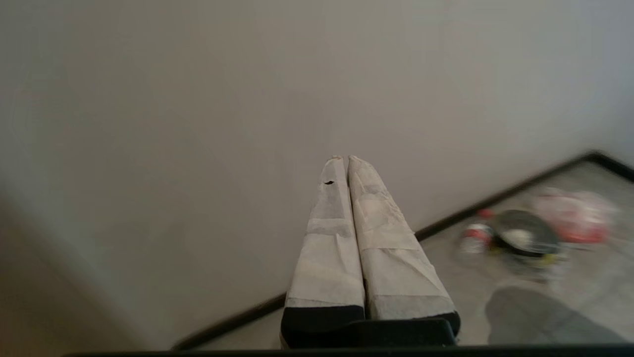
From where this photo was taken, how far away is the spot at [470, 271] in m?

~0.903 m

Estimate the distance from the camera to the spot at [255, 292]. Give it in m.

~0.790 m

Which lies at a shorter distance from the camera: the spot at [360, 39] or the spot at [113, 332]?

The spot at [360, 39]

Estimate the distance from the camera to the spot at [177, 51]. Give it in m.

~0.440 m

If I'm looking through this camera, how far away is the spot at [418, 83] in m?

~0.596 m

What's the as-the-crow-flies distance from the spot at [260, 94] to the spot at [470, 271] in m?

~0.751 m

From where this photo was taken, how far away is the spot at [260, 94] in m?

~0.536 m

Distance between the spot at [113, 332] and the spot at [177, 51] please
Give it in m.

~0.577 m

